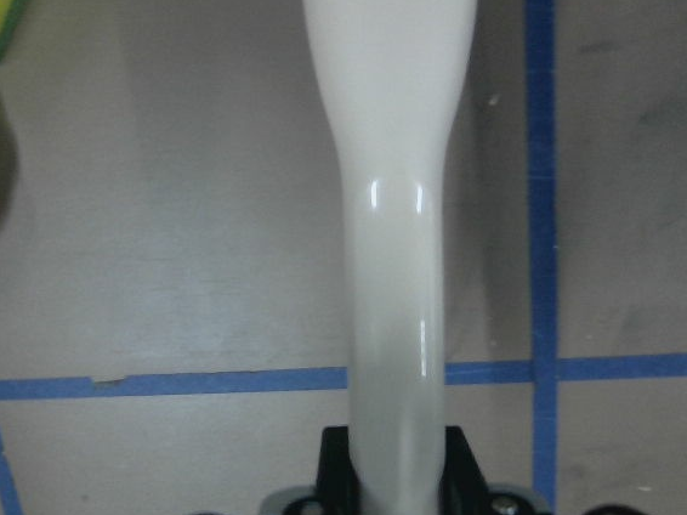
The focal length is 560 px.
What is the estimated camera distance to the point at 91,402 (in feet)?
0.812

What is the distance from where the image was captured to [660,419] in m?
0.225

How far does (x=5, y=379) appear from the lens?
0.815ft

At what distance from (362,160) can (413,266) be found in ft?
0.088

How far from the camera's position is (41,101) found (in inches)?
8.39

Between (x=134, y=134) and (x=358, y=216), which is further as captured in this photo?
(x=134, y=134)

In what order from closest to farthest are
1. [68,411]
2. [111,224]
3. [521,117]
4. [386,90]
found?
[386,90] → [521,117] → [111,224] → [68,411]

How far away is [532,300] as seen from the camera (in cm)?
21.7

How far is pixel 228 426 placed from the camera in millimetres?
244

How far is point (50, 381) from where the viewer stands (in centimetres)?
24.6

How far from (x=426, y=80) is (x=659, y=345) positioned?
0.157 metres

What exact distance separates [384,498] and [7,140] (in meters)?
0.193

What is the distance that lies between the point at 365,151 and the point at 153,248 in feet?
0.420

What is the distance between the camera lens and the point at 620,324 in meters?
0.216

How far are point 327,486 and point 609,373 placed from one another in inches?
5.74

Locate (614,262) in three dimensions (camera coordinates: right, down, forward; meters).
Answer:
(0.102, 0.002, 0.210)

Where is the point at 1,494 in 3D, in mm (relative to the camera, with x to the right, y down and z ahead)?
(-162, 112, 266)

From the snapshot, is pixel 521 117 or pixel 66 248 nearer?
pixel 521 117

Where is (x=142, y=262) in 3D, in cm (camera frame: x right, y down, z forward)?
(-8.1, 0.2, 22.7)

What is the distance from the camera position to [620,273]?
0.211 m

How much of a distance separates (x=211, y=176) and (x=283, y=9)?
0.066 metres

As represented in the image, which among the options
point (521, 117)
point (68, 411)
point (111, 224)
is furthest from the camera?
point (68, 411)

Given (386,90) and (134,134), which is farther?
(134,134)
